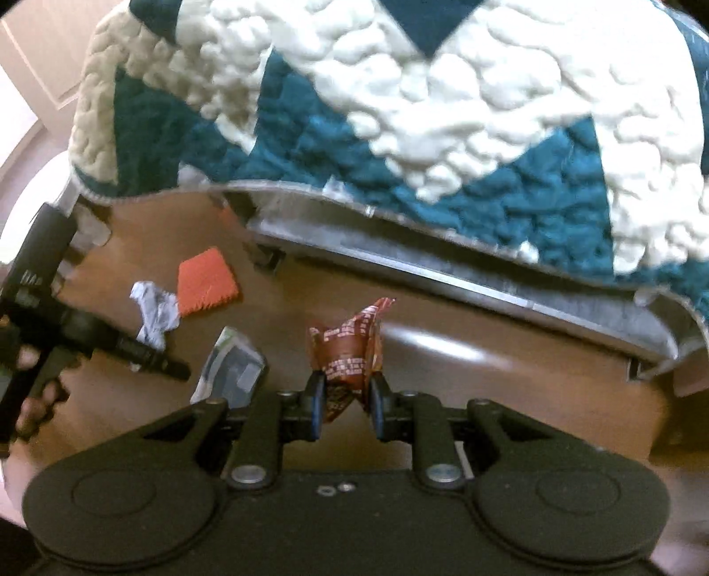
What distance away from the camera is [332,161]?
194mm

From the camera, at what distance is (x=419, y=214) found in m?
0.21

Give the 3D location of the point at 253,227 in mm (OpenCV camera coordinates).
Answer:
(-105, -81, 345)

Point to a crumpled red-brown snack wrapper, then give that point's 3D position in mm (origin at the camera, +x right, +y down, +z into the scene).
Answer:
(349, 349), at (0, 20, 138)

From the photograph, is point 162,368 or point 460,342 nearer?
point 162,368

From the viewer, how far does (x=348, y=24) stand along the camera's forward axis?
0.329 ft

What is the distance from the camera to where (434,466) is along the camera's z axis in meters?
0.06

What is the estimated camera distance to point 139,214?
20.85 inches

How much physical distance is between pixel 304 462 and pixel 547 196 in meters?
0.34

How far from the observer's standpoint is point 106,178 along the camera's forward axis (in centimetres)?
21.3

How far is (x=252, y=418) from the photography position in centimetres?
7.9

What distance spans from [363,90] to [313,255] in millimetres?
233

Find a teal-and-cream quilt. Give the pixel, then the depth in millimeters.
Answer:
[443, 110], 127 millimeters

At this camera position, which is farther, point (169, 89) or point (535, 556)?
point (169, 89)

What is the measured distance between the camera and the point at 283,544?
0.129ft

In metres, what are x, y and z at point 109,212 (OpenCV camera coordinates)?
(-0.517, -0.192, 0.553)

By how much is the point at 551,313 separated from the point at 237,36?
0.33m

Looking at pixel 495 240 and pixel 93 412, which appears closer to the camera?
pixel 495 240

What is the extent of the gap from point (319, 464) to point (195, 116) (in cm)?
35.0
